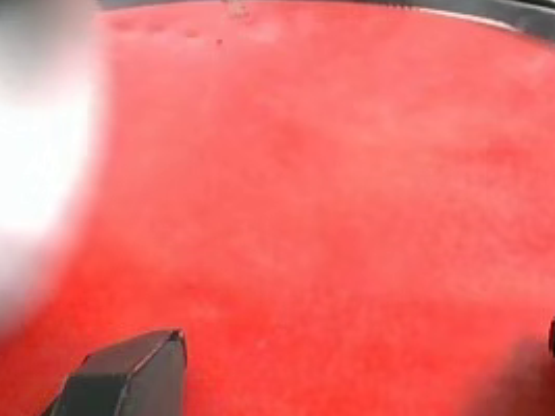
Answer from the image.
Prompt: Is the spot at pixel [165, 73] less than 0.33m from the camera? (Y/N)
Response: Y

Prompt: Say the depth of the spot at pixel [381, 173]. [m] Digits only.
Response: 0.145

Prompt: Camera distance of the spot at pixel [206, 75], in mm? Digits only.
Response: 165

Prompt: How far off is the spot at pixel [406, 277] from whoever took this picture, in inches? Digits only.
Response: 5.0

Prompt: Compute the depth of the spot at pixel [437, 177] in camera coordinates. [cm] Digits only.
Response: 14.4

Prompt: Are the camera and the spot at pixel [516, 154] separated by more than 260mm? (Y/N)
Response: N

